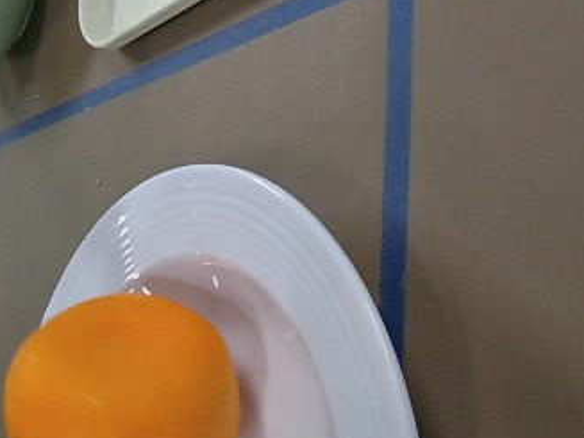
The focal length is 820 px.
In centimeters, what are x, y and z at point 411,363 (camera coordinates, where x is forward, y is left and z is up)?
(23.9, -3.4, -4.1)

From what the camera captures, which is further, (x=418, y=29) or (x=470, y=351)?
(x=418, y=29)

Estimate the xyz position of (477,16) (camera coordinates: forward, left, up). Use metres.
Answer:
(0.240, -0.053, 0.058)

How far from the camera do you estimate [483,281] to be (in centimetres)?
22.5

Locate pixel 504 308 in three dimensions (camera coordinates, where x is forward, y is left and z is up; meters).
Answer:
(0.219, -0.055, -0.023)

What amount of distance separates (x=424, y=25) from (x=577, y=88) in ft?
0.192

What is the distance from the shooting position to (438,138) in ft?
0.801

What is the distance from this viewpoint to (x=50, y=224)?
1.426 feet

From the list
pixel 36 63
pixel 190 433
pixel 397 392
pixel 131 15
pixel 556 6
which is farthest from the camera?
pixel 36 63

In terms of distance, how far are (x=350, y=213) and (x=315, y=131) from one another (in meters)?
0.036

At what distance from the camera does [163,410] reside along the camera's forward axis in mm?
240

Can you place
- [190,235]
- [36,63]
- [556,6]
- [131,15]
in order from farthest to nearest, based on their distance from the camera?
[36,63] > [131,15] > [190,235] > [556,6]

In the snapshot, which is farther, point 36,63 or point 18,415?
point 36,63

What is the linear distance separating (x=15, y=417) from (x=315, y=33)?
164 mm

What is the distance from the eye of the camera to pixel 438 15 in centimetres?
25.1

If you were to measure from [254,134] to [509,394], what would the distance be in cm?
14.2

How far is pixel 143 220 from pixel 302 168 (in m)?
0.061

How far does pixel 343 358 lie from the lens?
21.3 centimetres

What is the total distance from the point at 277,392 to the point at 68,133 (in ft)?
0.748

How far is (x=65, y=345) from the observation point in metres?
0.249

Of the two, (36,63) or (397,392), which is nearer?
(397,392)

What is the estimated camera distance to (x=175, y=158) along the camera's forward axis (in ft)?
1.151

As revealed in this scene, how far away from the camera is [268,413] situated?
0.874ft
